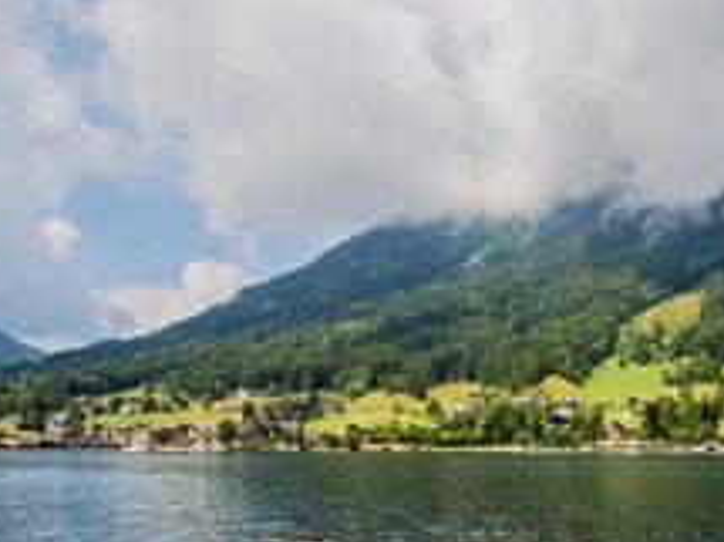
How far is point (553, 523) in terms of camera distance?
60.7 meters

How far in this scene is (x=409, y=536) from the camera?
180ft

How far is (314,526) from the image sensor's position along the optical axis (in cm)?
6053

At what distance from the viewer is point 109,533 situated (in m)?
60.1

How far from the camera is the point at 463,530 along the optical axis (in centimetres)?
5752

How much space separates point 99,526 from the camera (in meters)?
64.6

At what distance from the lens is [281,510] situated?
74943 millimetres

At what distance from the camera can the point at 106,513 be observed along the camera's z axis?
7500 centimetres
